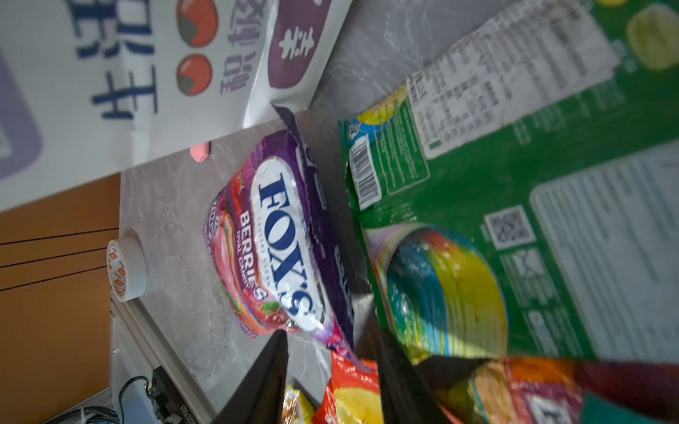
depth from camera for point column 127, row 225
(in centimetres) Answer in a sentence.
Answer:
The photo places point column 127, row 225 at a depth of 39.6 cm.
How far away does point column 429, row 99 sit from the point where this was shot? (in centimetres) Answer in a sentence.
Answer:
Along the camera's viewing axis, point column 429, row 99 is 10.6 cm out.
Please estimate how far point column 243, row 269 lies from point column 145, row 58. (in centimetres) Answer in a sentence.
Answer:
Point column 243, row 269 and point column 145, row 58 are 11.3 cm apart.
